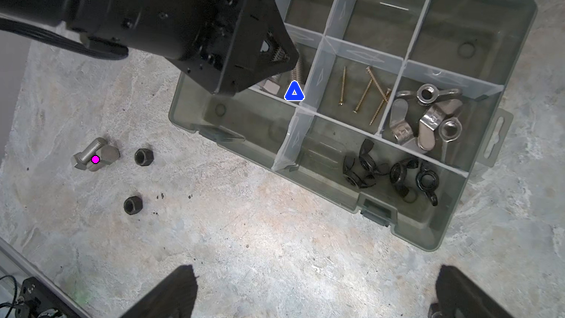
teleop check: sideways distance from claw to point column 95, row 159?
Left 31.6 centimetres

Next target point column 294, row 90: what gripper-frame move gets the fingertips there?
Left 2.0 centimetres, then up 0.6 centimetres, then forward 21.5 centimetres

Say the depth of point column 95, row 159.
36.3 centimetres

